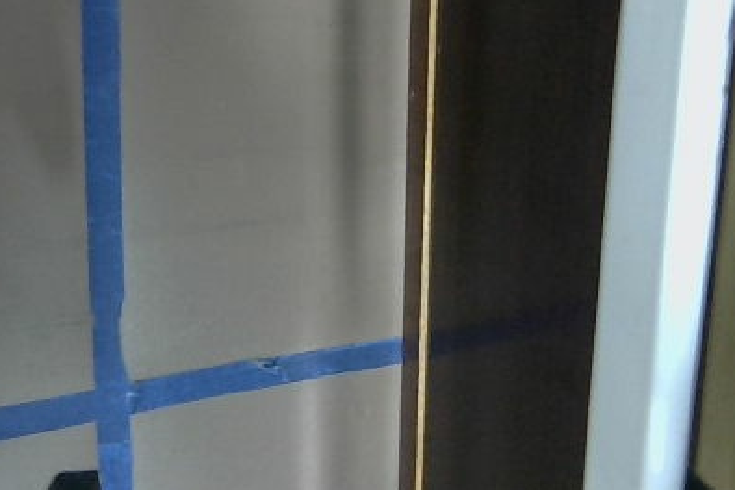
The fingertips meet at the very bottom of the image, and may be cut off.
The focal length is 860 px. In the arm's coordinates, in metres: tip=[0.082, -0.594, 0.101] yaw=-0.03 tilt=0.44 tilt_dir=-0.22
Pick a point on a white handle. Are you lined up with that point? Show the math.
White handle: at (678, 193)
Spot straight below the gripper: (184, 306)
Gap right in the image ≈ 0.037 m
Gap up in the image ≈ 0.058 m
Image right, in the arm's axes = (cos(yaw), sin(yaw)) = (cos(-0.03), sin(-0.03)) = (1.000, -0.030)
Image up, in the arm's axes = (-sin(yaw), cos(yaw)) = (0.030, 1.000)
Move = gap right × image right + gap up × image up = 0.037 × (1.000, -0.030) + 0.058 × (0.030, 1.000) = (0.039, 0.057) m
Goal = tip + move = (0.082, -0.594) + (0.039, 0.057) = (0.121, -0.537) m
Distance to move = √(0.039² + 0.057²) = 0.069 m
Lined up (within 0.02 m)? 0.069 ≥ 0.02, so no
